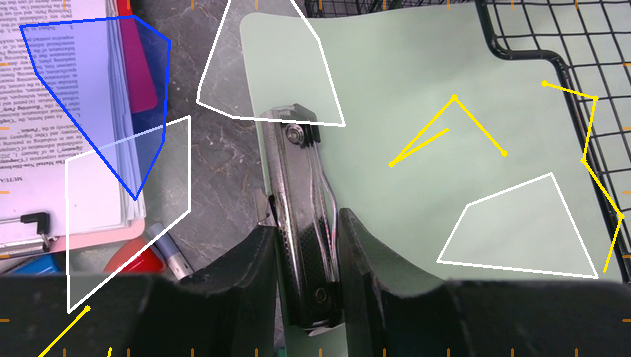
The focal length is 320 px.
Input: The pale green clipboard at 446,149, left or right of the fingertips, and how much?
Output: From here, 70mm right.
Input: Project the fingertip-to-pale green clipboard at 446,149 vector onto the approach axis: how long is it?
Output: Still 36mm.
